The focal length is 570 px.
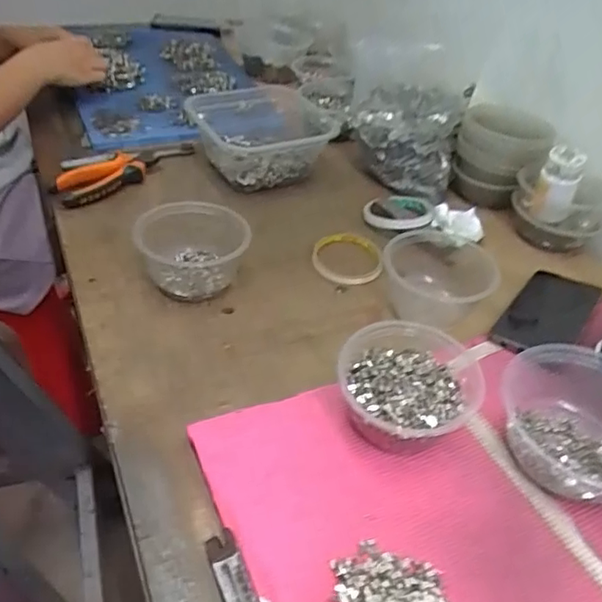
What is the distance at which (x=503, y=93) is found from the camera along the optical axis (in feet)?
2.595

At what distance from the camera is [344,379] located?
1.526 feet

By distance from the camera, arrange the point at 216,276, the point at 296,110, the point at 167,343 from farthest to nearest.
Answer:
the point at 296,110 > the point at 216,276 > the point at 167,343

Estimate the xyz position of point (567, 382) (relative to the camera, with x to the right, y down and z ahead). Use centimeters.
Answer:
(24.3, 7.4, 52.4)

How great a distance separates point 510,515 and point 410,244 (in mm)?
290

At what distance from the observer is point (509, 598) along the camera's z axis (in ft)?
1.262

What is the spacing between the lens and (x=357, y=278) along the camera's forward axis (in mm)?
643

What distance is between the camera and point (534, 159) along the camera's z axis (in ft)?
2.298

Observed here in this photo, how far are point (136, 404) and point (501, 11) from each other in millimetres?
641

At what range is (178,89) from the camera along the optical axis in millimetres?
965

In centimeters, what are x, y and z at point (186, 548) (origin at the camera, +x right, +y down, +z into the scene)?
(-8.0, 17.3, 40.1)

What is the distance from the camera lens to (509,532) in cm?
42.2

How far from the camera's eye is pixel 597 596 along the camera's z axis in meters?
0.391

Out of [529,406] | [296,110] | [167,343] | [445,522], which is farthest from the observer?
[296,110]

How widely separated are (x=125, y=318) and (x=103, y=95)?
20.11 inches

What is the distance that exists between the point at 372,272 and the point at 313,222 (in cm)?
10.6

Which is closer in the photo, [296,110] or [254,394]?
[254,394]

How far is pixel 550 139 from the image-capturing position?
724 millimetres

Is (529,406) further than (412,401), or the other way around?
(529,406)

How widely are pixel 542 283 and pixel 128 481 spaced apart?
21.26 inches

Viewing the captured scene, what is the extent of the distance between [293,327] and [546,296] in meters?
0.357

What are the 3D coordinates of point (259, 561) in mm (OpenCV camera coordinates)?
(-29, 179, 395)

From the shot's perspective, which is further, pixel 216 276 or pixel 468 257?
pixel 468 257
